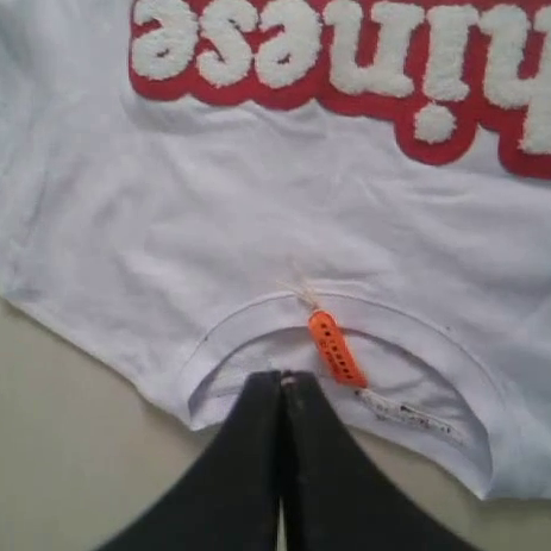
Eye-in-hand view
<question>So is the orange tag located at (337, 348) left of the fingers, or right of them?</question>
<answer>Right</answer>
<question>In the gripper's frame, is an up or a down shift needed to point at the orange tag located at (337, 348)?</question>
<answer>Down</answer>
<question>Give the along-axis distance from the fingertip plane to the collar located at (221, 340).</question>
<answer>213 mm</answer>
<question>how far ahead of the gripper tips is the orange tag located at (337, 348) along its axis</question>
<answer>176 mm</answer>
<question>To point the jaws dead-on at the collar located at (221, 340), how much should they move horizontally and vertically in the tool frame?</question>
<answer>Left: 36 mm and down: 99 mm</answer>
